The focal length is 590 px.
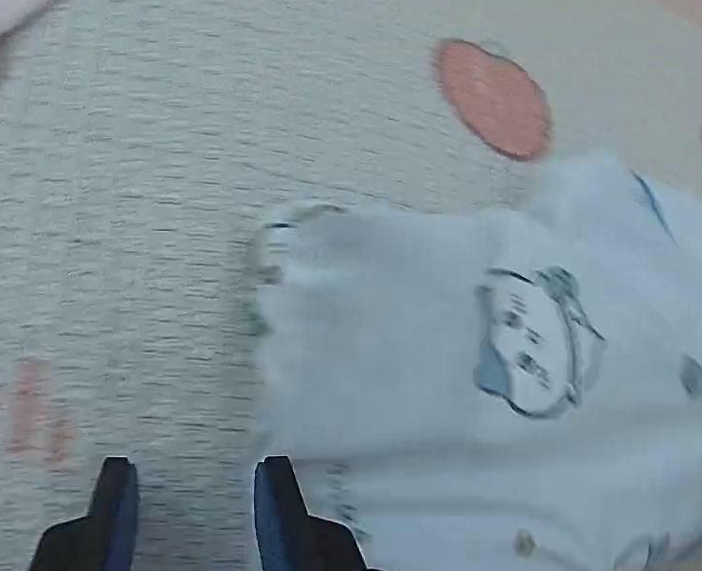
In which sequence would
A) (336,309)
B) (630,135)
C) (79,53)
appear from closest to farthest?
(336,309)
(79,53)
(630,135)

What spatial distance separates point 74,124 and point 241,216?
0.194ft

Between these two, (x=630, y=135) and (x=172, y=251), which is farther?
(x=630, y=135)

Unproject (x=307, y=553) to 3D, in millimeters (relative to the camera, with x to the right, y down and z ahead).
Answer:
(-5, 42, 86)

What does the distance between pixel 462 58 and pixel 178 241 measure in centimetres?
15.4

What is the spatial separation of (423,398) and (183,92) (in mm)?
120

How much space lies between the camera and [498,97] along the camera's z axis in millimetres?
244

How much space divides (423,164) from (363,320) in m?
0.087

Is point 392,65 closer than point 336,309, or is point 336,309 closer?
point 336,309

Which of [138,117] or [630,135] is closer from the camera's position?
[138,117]

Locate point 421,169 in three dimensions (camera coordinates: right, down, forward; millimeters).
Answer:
(27, -42, 210)

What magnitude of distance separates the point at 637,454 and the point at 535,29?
0.212 m

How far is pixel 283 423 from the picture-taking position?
13.8 centimetres

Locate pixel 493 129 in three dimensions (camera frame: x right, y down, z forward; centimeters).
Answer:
(6.1, -6.3, 23.5)

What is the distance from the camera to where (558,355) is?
165 millimetres

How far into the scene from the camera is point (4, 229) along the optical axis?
141 mm

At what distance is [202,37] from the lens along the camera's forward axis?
7.47 inches

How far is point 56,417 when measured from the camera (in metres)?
0.132

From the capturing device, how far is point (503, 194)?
0.731 feet

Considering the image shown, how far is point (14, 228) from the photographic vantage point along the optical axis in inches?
5.60

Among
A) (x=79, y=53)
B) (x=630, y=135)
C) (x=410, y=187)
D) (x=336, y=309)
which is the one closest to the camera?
(x=336, y=309)

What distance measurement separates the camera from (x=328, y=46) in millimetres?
211

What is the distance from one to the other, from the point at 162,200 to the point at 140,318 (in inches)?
1.43
